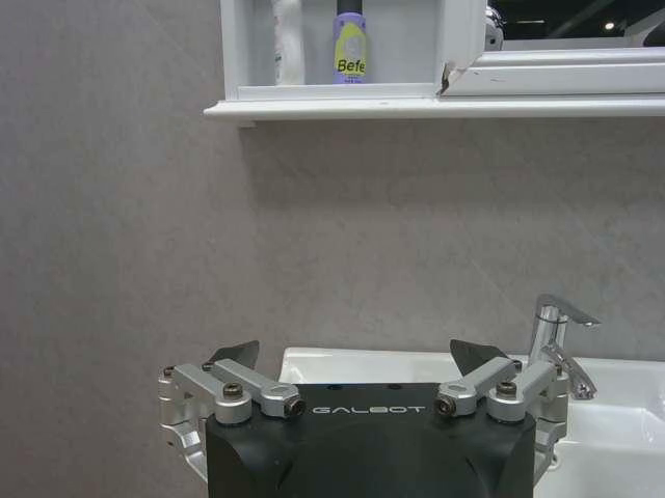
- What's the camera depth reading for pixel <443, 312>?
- 0.663 m
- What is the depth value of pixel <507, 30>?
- 0.536 m
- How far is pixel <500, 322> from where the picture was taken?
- 0.658 m
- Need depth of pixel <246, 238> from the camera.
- 0.671 m
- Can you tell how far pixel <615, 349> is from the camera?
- 0.649 m
